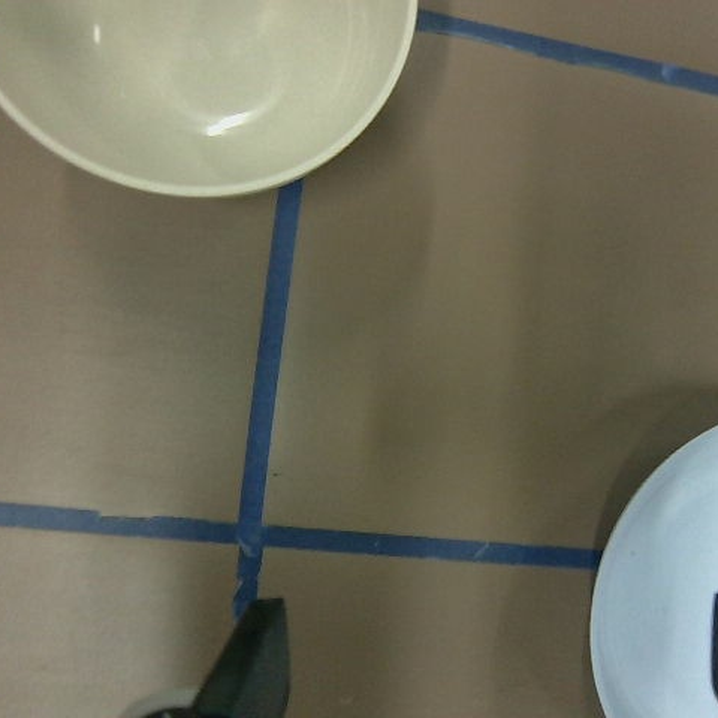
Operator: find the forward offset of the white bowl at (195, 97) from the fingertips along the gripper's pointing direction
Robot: Counting only the direction the gripper points, the white bowl at (195, 97) is ahead of the jaw tips by 0.140 meters.
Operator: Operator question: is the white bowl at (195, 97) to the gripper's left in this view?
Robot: yep
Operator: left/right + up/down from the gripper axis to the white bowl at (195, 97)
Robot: The in-plane displacement from the gripper axis to the white bowl at (195, 97) amounts to 0.114 meters to the left and 0.150 meters up.
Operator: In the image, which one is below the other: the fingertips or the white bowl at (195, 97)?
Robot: In the image, the fingertips are below the white bowl at (195, 97).
